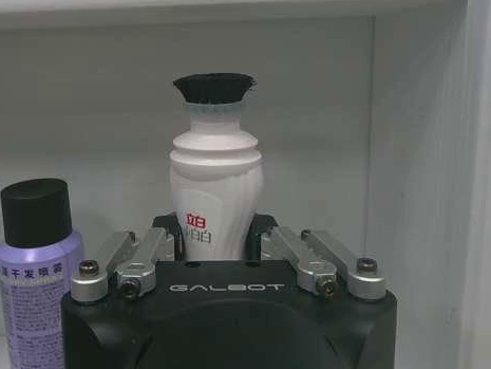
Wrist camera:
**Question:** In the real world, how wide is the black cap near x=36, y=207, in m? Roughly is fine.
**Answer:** 0.03

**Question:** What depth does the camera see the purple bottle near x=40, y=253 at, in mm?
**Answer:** 213

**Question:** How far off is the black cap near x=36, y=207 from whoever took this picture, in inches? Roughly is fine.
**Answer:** 8

